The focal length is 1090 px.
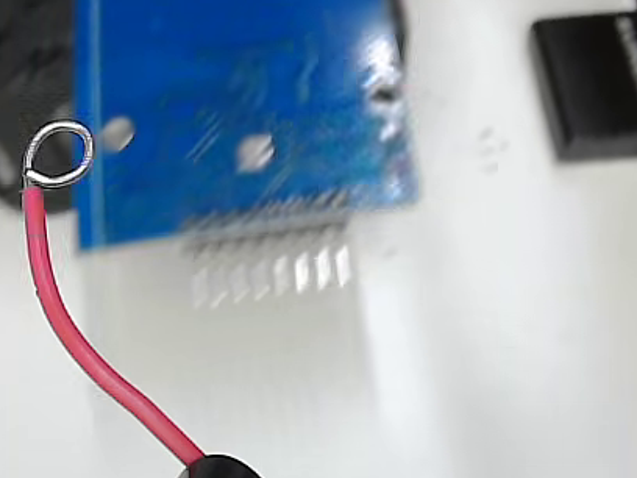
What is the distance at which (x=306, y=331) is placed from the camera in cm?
33.7

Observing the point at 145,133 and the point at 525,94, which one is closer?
the point at 145,133

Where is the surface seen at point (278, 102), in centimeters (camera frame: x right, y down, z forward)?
(-1.0, -3.5, 27.7)

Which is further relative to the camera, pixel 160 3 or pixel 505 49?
pixel 505 49

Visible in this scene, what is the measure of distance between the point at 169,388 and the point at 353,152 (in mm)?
106

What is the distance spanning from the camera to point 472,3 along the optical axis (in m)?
0.390

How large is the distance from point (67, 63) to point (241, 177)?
2.55 inches

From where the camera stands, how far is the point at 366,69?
28.1cm

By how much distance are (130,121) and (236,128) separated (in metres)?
0.028

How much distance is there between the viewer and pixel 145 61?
0.284 metres

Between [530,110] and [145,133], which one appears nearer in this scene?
[145,133]

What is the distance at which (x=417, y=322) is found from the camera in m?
0.338

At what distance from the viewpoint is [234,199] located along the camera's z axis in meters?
0.267

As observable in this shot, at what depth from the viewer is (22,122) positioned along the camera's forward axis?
0.301 metres

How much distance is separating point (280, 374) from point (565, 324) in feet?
0.302

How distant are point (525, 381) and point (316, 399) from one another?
65 mm

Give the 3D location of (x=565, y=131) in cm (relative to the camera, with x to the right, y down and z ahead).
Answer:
(8.3, -3.6, 35.3)

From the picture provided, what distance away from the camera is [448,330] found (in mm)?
337

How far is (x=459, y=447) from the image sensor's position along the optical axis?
32.1cm

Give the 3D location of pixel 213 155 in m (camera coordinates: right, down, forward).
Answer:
(-0.027, -0.021, 0.271)

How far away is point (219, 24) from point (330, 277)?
95mm
